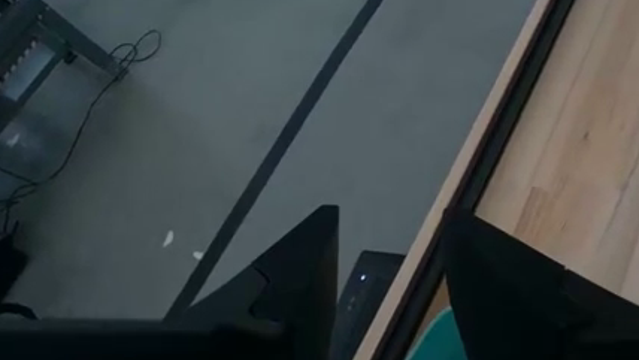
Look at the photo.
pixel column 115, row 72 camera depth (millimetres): 2578
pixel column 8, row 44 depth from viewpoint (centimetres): 211.9
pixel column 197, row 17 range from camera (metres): 2.515
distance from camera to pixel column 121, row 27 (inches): 111.0
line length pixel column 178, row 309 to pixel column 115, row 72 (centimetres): 147.5
